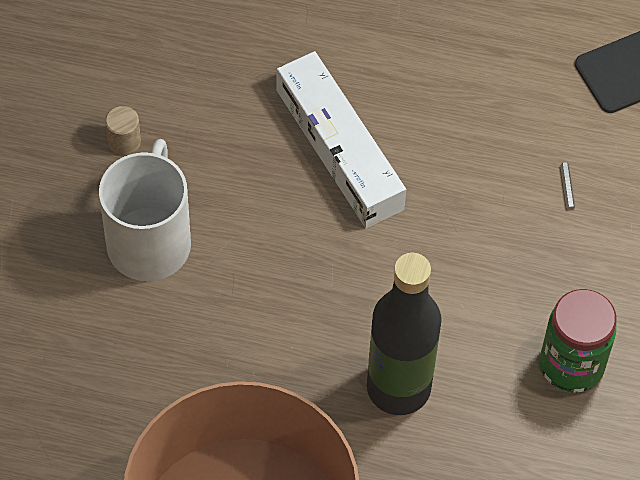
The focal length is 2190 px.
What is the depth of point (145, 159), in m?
2.03
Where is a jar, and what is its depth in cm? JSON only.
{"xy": [578, 340], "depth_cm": 193.8}
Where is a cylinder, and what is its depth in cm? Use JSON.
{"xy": [123, 130], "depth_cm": 210.3}
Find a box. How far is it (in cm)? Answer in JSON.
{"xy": [341, 139], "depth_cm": 210.3}
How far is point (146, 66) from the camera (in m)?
2.19
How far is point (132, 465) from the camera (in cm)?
186.7
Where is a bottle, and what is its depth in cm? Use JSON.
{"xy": [404, 340], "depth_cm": 188.3}
